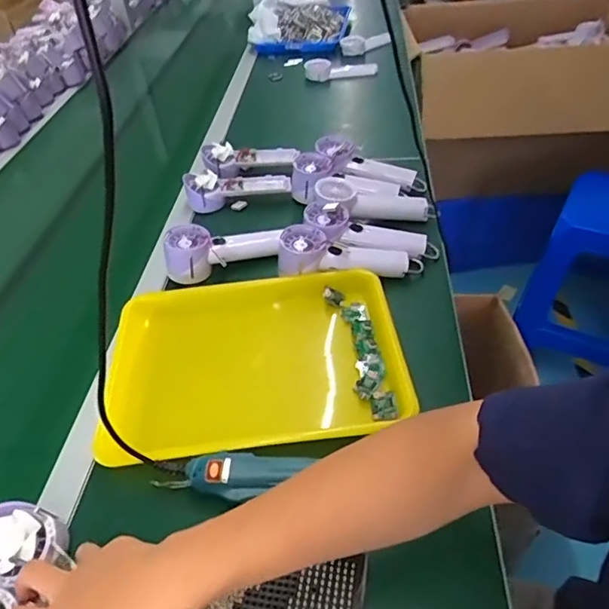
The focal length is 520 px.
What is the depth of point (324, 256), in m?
0.699
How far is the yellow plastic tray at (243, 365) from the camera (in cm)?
61.9
